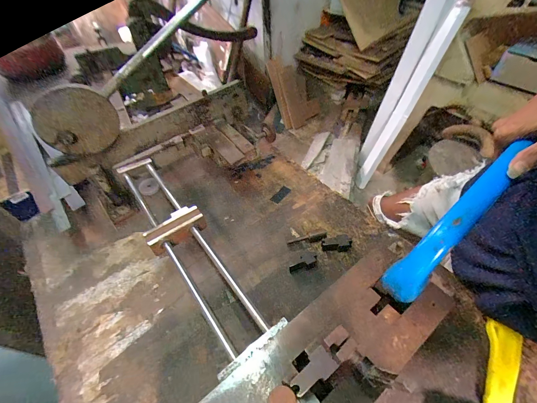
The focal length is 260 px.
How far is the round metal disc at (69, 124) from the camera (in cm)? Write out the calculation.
Endpoints: (31, 119), (119, 119)
Physical span ≈ 14.7 cm
Span in pixels = 119 − 31 = 88 px
Depth = focal length × physical span ÷ span in pixels = 260 × 14.7 ÷ 88 = 43.4 cm
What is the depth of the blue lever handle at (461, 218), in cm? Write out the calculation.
Endpoints: (532, 143), (385, 292)
Physical span ≈ 25.2 cm
Span in pixels = √((532 − 385)² + (292 − 143)²) = 209 px
Depth = focal length × physical span ÷ span in pixels = 260 × 25.2 ÷ 209 = 31.3 cm
